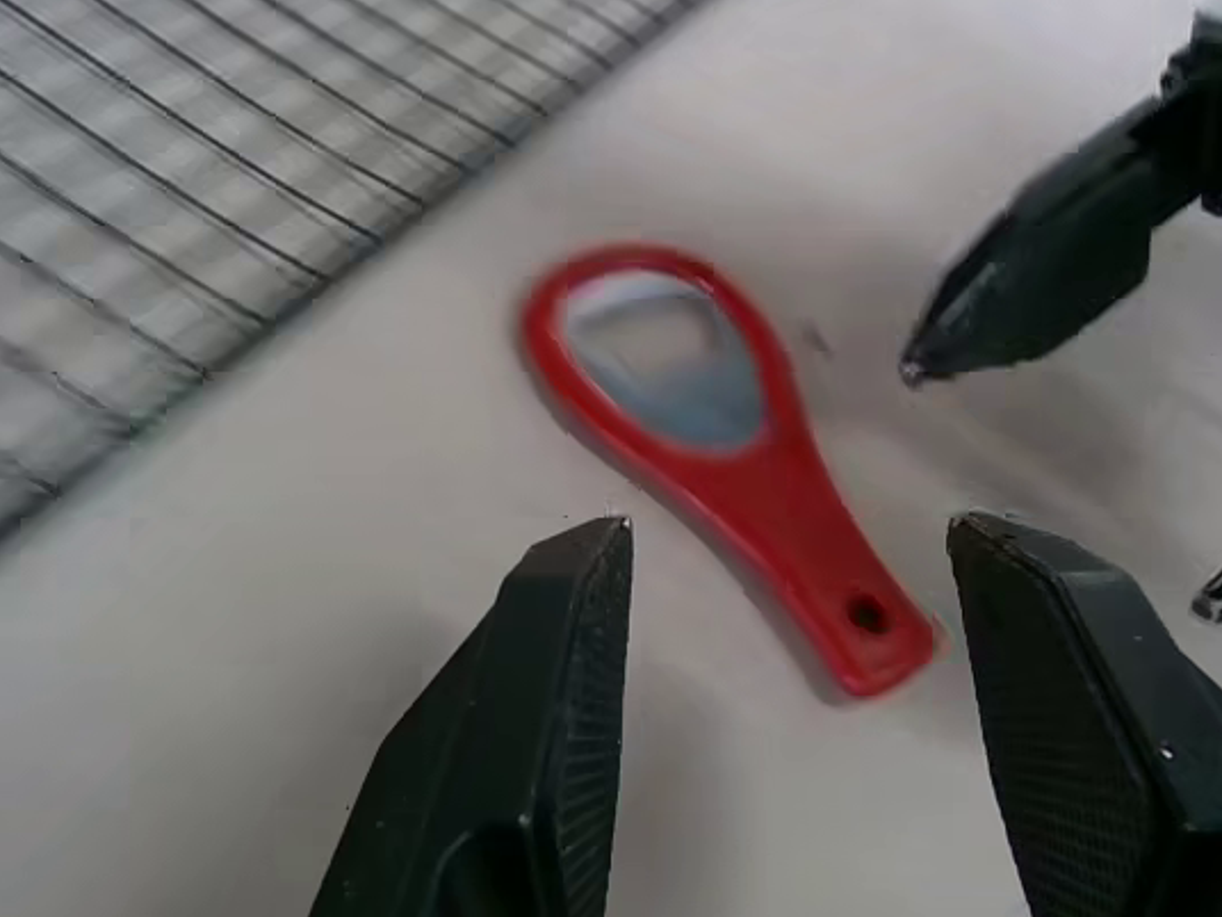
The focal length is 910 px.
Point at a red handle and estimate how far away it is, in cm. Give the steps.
Pixel: (767, 493)
Endpoints: (570, 264), (934, 636)
Size in pixels = √((934 - 570)² + (636 - 264)²) = 520 px
Real size ≈ 8.6 cm
Depth = focal length × real size / size in pixels = 910 × 8.6 / 520 = 15.1 cm
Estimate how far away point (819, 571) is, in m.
0.135
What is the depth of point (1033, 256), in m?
0.141
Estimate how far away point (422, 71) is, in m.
0.172
